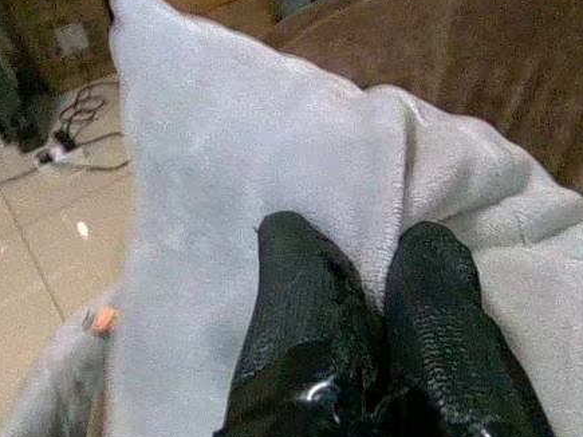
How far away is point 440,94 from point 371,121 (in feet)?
1.64

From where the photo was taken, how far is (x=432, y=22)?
1.871ft

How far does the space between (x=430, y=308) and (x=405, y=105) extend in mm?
56

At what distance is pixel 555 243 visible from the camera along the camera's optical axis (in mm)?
123

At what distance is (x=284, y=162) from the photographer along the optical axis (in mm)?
110

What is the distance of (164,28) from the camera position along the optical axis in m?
0.14

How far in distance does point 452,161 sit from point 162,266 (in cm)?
7.0

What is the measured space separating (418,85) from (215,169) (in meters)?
0.50

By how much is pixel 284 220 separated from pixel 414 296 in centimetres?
2.4

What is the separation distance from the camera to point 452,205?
0.344 feet

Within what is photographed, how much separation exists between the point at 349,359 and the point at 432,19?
57.7 centimetres

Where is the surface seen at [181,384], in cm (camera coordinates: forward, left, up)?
(11.9, 2.3, -3.5)

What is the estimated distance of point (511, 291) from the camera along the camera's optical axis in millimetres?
101

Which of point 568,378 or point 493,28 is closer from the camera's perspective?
point 568,378

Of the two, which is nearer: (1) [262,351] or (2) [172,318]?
(1) [262,351]

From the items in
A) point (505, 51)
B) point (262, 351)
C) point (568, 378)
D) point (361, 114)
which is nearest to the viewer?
point (262, 351)

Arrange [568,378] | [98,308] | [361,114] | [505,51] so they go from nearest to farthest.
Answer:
[568,378] < [361,114] < [505,51] < [98,308]

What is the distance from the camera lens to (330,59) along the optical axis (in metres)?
0.61

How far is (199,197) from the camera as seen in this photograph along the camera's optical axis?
12.6 cm

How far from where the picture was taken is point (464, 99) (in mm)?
556

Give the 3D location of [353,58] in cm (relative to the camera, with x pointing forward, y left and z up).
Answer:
(60.5, -7.0, 18.1)

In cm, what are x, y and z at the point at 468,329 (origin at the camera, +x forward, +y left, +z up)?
(6.5, -2.1, -1.3)

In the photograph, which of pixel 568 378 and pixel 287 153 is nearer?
pixel 568 378
